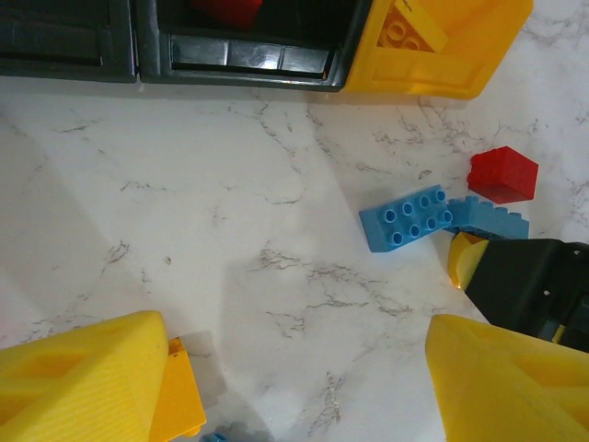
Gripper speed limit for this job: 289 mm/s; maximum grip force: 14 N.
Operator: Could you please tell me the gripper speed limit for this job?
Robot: 289 mm/s
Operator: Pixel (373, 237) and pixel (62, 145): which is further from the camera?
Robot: Pixel (373, 237)
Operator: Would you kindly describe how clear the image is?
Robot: The image is a little soft and grainy, but the main objects are easy to make out.
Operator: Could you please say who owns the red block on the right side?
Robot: I'm sorry, but the photo doesn't show who owns the red block.
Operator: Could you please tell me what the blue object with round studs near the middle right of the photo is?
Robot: It is a blue toy building brick with studs on top.
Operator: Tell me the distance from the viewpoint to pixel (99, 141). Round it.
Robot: ~20 cm
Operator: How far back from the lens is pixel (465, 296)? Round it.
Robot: ~29 cm
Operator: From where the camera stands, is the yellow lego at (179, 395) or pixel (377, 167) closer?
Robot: The yellow lego at (179, 395)
